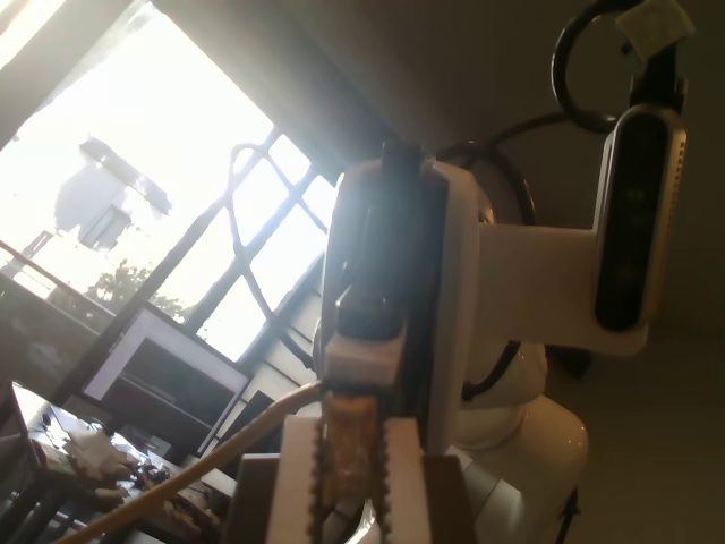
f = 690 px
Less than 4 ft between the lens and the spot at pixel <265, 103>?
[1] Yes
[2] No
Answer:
2
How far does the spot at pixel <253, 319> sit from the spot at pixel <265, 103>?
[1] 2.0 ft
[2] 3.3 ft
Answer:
2
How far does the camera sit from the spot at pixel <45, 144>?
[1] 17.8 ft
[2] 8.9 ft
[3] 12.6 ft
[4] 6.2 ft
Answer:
2
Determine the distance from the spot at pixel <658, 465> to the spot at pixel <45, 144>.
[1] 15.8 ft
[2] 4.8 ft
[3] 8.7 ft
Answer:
3
